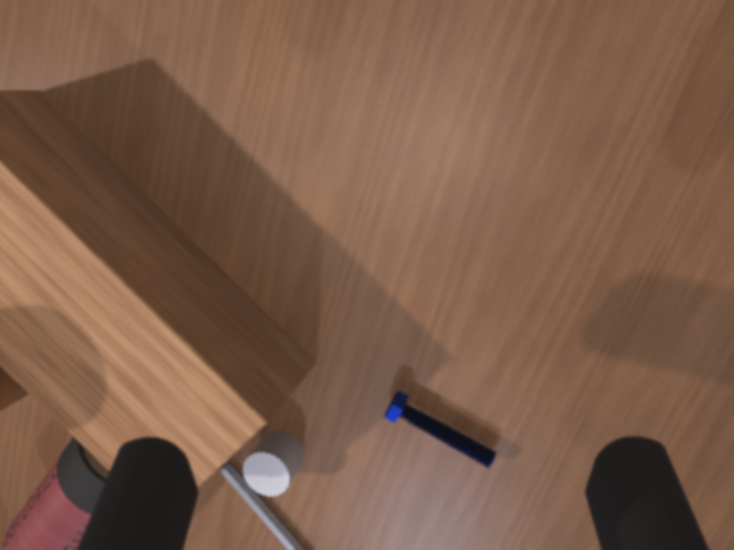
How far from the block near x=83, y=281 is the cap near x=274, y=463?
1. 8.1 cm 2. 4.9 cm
1.
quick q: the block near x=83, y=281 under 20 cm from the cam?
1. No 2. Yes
2.
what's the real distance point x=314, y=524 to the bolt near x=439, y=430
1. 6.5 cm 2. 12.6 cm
1.
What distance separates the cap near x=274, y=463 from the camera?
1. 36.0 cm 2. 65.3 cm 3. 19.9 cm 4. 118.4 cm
3.
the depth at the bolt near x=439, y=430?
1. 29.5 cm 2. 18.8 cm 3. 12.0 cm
2.
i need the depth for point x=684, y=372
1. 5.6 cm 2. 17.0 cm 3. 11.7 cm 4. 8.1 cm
2.
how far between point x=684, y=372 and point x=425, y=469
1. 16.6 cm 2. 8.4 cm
2.
